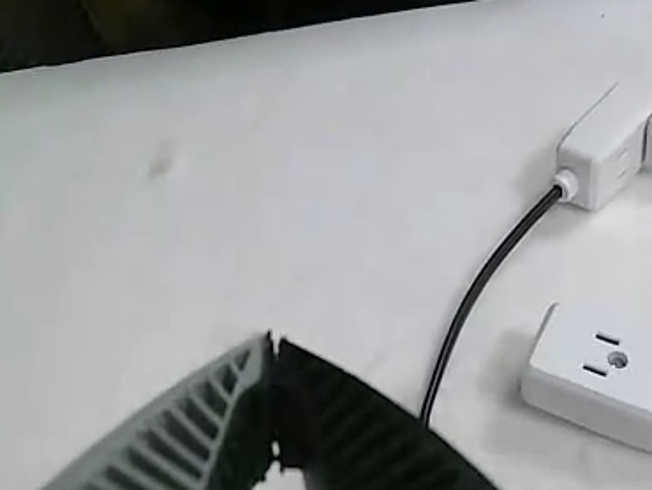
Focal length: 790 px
what is distance of point (411,295) to the camera
Round it.
Answer:
0.30m
what is distance of point (252,263) to the camera
Round it.
Answer:
0.33m
what is distance of point (497,392) to the camera
Round it.
Answer:
0.26m
what is distance of point (78,168) to the camera
Round it.
Answer:
0.40m
